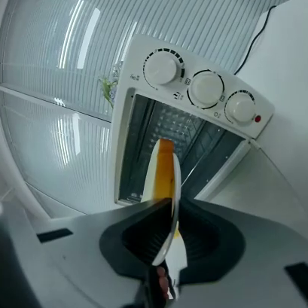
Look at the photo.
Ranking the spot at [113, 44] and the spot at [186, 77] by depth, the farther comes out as the spot at [113, 44].
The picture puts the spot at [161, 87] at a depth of 139mm.
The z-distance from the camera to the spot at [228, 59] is 283mm.
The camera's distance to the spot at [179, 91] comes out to 138mm.
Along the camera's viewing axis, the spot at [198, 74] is 119mm out.
